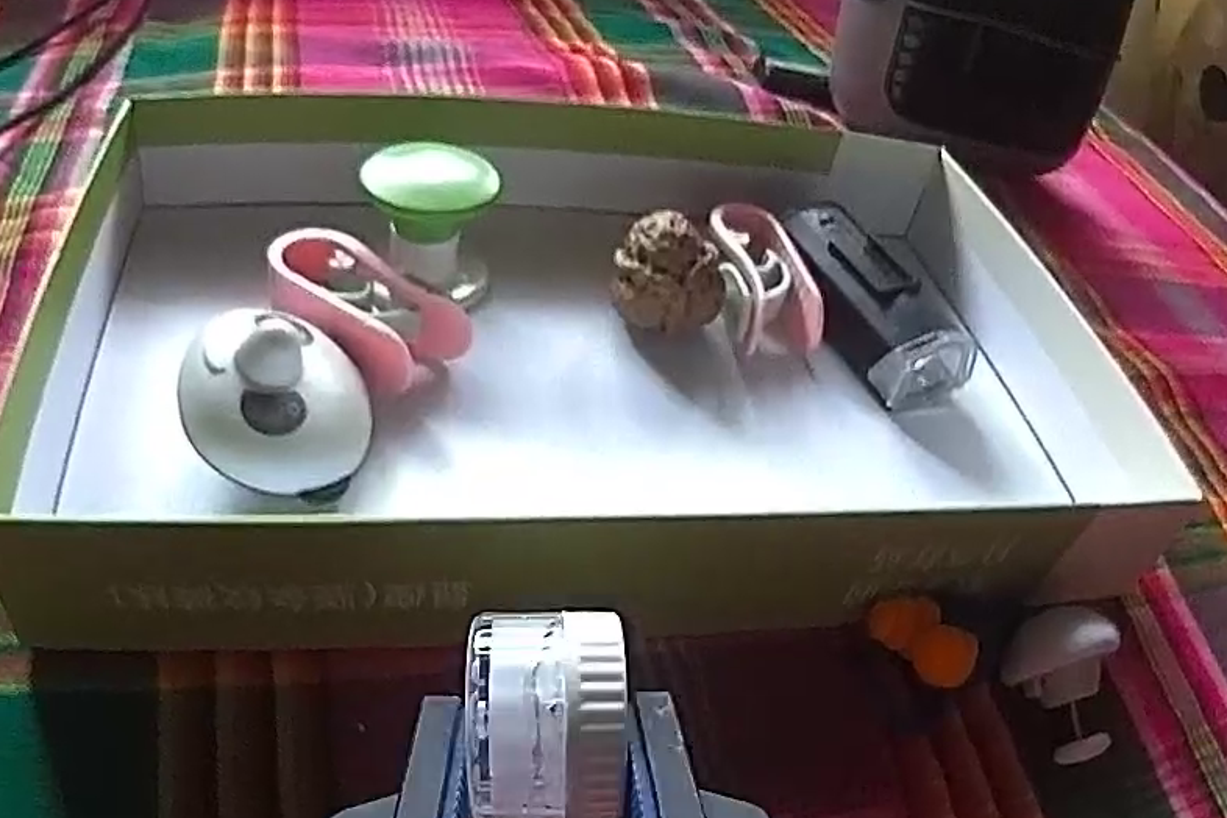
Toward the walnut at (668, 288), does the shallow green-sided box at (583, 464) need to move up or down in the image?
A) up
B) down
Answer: A) up
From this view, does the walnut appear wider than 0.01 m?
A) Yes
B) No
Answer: A) Yes
